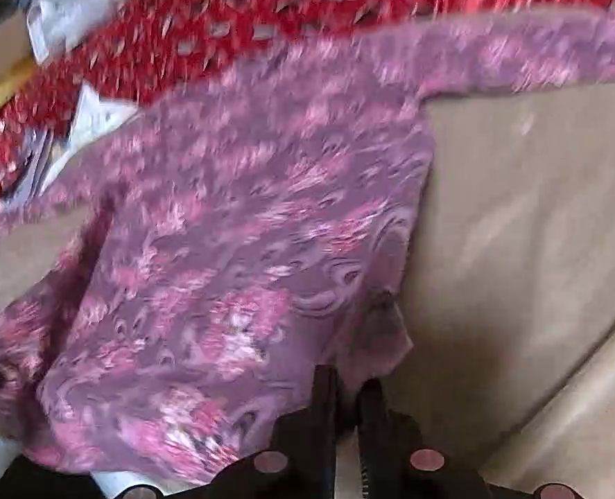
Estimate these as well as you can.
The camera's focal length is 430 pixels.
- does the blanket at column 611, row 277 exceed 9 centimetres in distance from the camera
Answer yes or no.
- Yes.
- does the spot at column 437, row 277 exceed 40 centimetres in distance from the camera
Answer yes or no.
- No.
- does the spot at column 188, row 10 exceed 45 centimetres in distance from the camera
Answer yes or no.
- Yes.
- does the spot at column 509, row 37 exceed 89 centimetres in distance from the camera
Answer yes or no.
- No.
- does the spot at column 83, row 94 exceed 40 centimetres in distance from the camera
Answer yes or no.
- Yes.
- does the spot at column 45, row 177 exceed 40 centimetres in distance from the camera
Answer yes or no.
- Yes.
